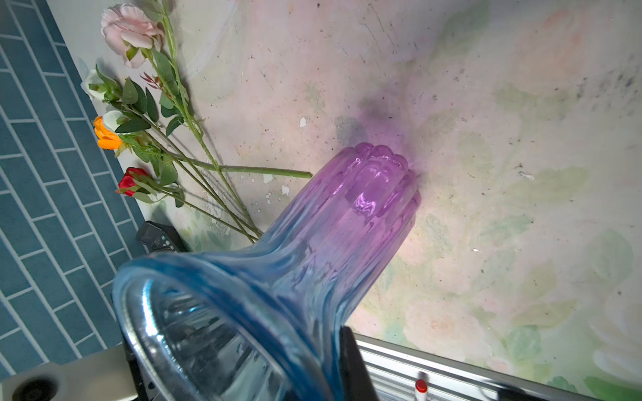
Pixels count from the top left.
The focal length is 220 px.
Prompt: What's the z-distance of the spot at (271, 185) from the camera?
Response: 33.9 cm

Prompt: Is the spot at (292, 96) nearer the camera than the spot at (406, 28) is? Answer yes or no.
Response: no

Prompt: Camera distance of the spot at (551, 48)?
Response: 16.3 cm

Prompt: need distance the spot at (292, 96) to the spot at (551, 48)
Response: 23.2 cm

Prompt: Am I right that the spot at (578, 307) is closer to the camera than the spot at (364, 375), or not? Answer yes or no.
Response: no

